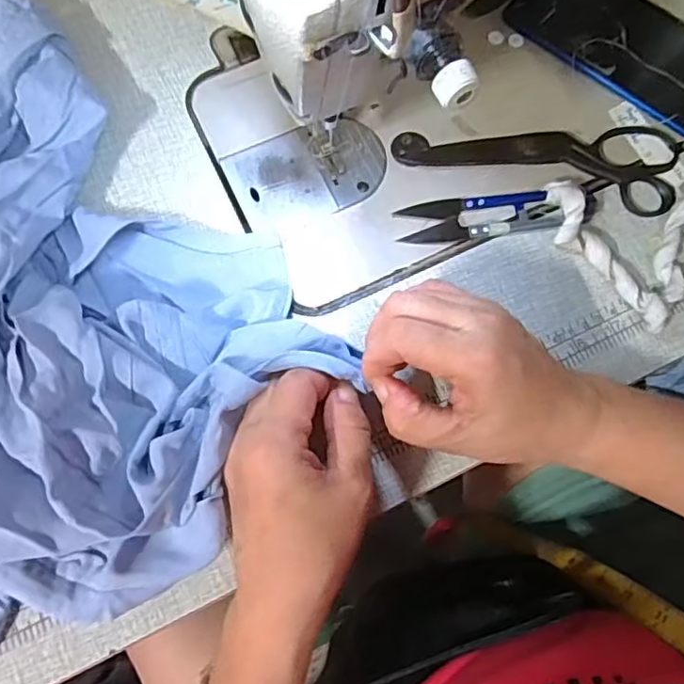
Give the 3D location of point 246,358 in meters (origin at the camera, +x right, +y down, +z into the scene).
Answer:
(-0.047, 0.008, 0.313)

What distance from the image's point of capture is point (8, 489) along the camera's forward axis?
0.302 metres

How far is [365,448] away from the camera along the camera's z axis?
0.963 feet

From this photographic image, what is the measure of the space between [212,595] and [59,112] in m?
0.282

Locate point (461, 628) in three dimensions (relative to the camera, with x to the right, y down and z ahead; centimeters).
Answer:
(7.3, 17.4, 38.7)

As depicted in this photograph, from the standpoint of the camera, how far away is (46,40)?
37.6 centimetres

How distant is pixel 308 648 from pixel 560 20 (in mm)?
402

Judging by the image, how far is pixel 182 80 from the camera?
15.93 inches

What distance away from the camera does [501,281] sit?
1.215 feet

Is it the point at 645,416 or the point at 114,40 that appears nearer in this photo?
the point at 645,416

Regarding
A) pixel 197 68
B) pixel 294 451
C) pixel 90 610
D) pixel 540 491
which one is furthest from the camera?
pixel 540 491

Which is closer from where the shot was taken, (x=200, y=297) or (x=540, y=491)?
(x=200, y=297)

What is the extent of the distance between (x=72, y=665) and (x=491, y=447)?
0.757ft

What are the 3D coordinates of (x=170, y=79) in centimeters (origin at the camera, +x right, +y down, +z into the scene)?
(-11.1, -17.1, 40.5)

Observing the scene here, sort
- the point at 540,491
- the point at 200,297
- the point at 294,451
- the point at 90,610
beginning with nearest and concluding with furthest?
the point at 294,451
the point at 90,610
the point at 200,297
the point at 540,491

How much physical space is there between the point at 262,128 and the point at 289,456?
22.7cm

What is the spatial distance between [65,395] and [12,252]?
0.090m

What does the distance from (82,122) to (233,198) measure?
9.5cm

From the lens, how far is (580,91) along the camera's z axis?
15.71 inches

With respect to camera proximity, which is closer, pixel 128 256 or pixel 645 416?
pixel 645 416

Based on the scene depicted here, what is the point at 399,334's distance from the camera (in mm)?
278

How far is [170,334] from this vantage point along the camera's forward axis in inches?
13.01

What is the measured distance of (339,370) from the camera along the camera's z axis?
30.3cm
